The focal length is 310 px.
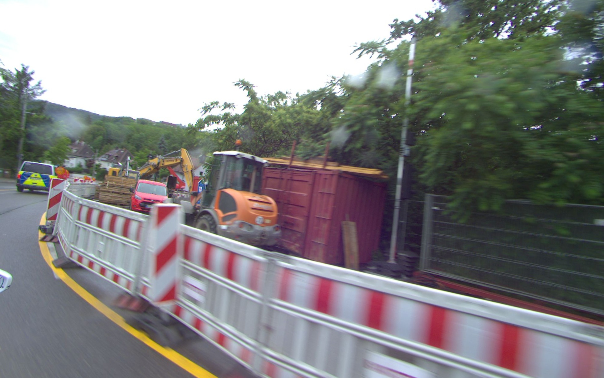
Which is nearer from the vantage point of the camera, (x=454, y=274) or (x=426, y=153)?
(x=454, y=274)

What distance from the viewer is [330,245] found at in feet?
25.1

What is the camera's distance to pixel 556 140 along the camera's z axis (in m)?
5.97

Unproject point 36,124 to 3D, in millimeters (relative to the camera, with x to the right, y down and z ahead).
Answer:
(-35527, -9322, 41342)

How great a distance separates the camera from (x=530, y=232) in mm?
6426

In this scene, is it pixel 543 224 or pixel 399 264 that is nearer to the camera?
pixel 543 224

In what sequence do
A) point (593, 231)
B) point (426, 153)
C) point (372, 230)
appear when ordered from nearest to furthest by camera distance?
point (593, 231) < point (426, 153) < point (372, 230)

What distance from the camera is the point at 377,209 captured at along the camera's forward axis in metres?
8.80

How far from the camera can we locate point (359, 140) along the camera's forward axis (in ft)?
25.9

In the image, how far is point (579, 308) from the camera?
219 inches

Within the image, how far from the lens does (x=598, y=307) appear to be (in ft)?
19.2

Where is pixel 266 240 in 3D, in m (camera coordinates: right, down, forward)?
(-0.90, 1.02, 7.69)

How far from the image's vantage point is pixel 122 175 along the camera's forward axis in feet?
76.8

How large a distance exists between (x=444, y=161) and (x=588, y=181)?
245cm

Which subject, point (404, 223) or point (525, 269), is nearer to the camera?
point (525, 269)

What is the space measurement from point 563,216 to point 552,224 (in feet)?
2.01

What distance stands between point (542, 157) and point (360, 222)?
4111mm

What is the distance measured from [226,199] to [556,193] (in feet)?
22.8

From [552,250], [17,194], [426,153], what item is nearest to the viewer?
[552,250]

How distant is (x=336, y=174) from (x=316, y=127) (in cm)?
414

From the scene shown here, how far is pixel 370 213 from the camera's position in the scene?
860cm

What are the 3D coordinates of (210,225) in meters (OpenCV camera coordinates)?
(-2.27, 0.65, 7.58)

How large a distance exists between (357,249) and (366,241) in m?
0.75
